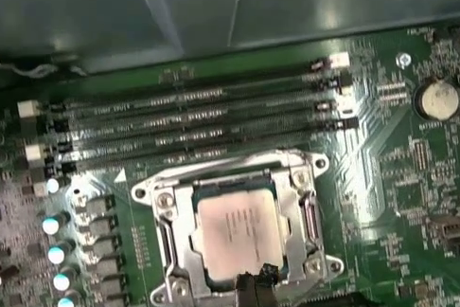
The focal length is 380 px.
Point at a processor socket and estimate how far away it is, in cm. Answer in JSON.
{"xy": [234, 215], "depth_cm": 18.9}
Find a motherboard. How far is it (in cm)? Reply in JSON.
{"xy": [103, 204], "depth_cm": 18.7}
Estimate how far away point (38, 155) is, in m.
0.173
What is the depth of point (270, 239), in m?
0.191
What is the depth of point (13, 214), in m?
0.192
